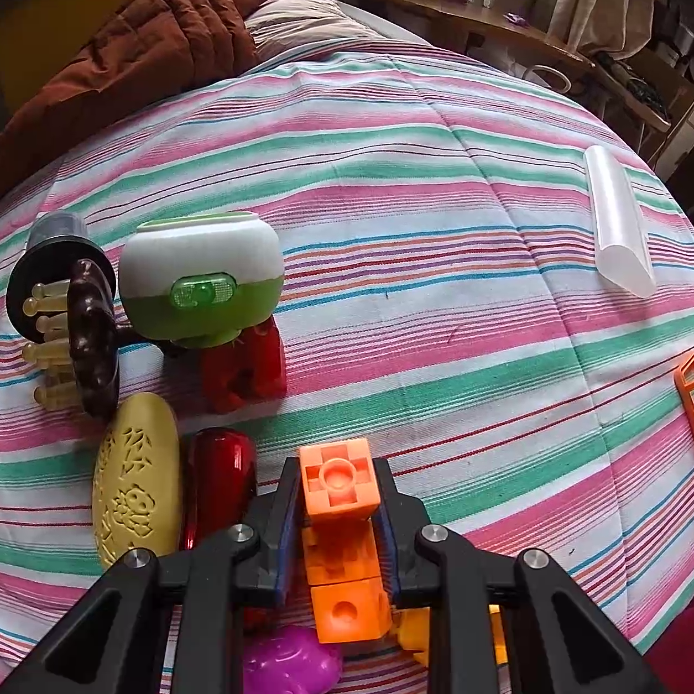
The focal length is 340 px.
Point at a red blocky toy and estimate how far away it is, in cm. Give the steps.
Position in the image: (246, 368)
Edge pixels: (200, 378), (283, 355)
Size in pixels = √((283 − 200)² + (378 − 355)²) = 86 px
Physical size ≈ 3.5 cm
Distance = focal length × physical size / size in pixels = 340 × 3.5 / 86 = 13.8 cm
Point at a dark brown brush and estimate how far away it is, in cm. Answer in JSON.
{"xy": [76, 323], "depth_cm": 9.9}
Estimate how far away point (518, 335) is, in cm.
16.1
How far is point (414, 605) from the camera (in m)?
0.06
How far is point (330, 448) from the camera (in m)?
0.10
